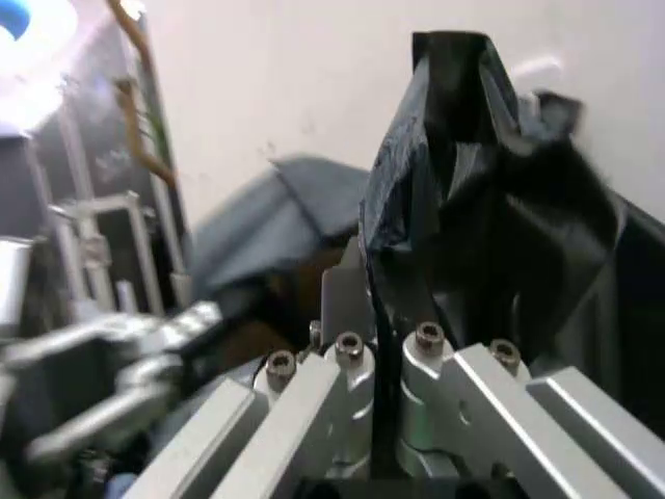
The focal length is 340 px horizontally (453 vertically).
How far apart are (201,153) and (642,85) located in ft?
2.419

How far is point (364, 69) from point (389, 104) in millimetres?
58

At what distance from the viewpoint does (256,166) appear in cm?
67.1

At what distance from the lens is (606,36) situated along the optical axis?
346mm

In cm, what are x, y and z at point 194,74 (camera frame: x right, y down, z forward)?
(-28.8, -28.8, 72.5)

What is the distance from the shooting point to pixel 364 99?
51.4 centimetres

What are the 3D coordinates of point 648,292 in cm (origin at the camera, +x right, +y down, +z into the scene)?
(30.7, 2.8, 32.0)

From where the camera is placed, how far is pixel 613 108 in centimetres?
35.2

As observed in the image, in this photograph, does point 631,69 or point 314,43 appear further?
point 314,43

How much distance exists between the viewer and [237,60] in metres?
0.649

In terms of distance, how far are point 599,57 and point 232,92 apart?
58.1 cm

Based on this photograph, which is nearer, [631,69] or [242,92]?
[631,69]

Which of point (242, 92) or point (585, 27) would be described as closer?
point (585, 27)

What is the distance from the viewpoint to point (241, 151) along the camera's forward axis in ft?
2.244

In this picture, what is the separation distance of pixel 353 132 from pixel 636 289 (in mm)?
375

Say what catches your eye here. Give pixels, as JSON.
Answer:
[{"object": "bag", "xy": [457, 188]}]

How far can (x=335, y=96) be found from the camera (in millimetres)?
542

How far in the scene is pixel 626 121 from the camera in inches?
13.72
